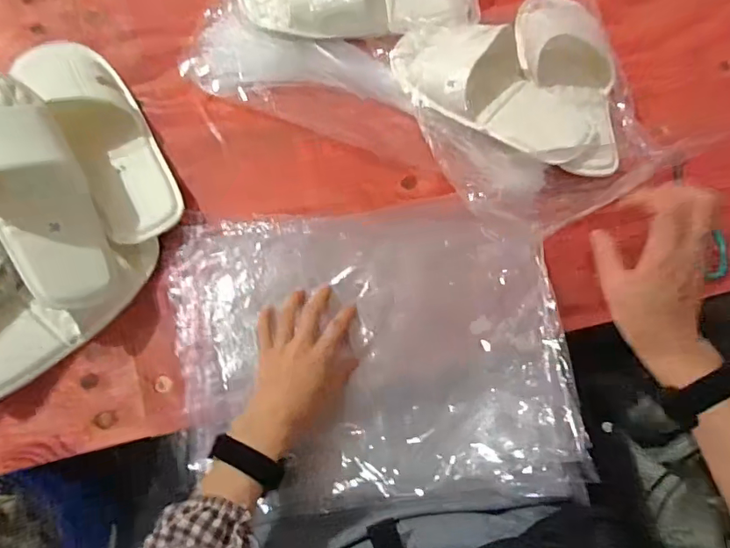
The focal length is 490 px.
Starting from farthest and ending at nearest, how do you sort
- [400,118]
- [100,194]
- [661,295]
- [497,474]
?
[400,118]
[100,194]
[497,474]
[661,295]

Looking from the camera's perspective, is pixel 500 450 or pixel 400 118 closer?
pixel 500 450

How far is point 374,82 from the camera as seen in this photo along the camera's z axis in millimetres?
599

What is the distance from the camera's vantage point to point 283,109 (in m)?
0.587

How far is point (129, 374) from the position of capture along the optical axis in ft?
1.659

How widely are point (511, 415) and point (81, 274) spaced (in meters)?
0.446

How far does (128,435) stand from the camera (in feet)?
1.587

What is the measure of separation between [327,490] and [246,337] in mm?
178

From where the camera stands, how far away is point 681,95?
0.631m

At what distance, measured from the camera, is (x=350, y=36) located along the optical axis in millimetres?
615

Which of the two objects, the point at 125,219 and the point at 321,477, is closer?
the point at 321,477

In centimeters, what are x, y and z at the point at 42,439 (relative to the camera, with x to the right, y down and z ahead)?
(-32.0, 16.6, 47.2)

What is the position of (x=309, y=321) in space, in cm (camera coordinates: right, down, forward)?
(-5.6, 5.1, 50.1)

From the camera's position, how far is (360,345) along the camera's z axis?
1.696 feet

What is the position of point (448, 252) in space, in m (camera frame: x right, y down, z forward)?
(0.089, -0.019, 0.531)

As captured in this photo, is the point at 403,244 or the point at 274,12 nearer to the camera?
the point at 403,244

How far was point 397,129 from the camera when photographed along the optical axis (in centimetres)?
59.5

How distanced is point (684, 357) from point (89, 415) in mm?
546

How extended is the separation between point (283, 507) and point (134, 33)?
59.1 cm

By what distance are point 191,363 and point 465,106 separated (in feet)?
1.280

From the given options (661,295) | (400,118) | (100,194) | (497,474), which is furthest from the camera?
(400,118)

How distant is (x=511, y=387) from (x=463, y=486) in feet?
0.371

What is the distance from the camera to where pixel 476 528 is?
41.5 centimetres
